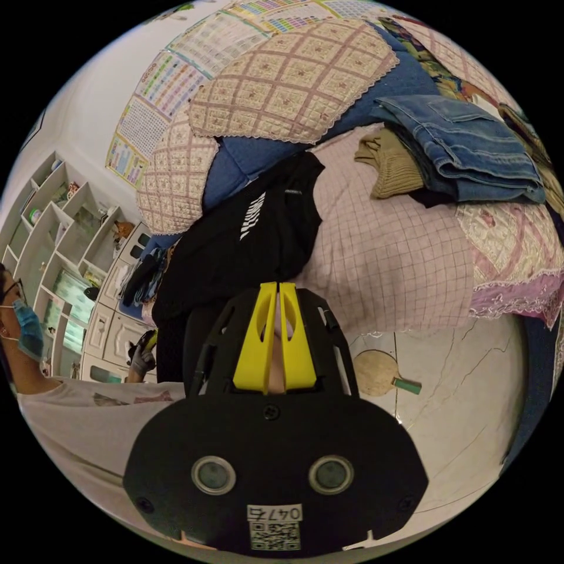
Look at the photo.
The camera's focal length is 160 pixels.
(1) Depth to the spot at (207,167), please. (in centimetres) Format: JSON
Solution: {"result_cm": 74.6}
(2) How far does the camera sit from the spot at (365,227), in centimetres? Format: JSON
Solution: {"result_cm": 29.0}
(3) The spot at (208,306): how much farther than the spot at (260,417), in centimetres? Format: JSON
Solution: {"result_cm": 32.5}
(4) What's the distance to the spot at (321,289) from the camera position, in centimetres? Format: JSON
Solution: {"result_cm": 32.1}
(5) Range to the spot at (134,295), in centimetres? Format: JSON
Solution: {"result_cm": 86.9}
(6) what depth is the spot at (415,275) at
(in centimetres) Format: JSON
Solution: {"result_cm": 22.9}
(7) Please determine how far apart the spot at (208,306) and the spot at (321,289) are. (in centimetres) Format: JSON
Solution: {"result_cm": 25.9}
